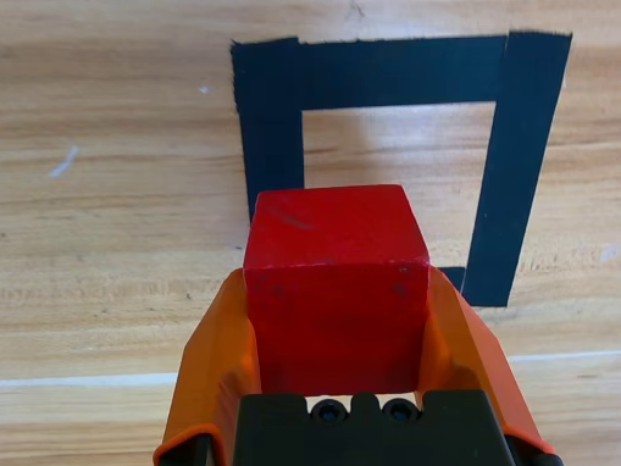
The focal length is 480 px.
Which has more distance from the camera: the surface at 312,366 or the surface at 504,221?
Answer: The surface at 504,221
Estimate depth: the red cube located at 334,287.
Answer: 10.6 cm
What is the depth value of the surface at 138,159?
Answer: 15.8 cm
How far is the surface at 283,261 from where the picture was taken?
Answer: 10.6 cm
